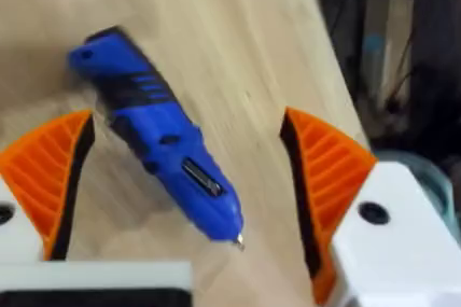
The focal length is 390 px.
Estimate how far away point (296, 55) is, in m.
0.394
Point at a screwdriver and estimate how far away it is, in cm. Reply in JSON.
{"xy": [155, 144], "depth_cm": 27.8}
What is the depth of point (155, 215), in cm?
33.1
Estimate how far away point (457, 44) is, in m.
1.904
